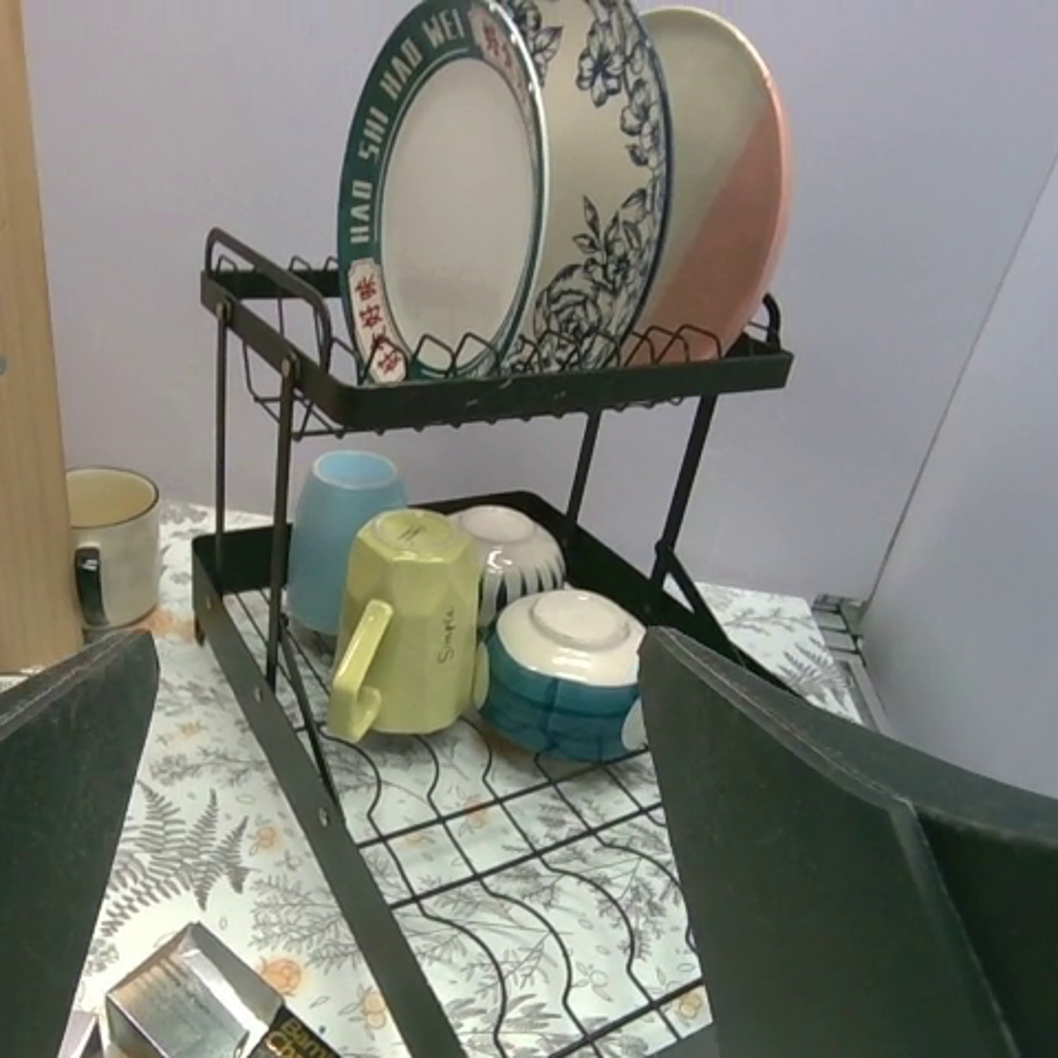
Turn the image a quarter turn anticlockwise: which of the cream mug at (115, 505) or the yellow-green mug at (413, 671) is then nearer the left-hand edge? the cream mug
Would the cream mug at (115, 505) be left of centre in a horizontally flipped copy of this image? no
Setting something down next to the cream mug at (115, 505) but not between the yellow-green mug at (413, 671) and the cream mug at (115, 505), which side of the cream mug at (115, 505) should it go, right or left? left
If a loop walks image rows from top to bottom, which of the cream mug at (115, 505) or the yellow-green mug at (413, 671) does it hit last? the yellow-green mug
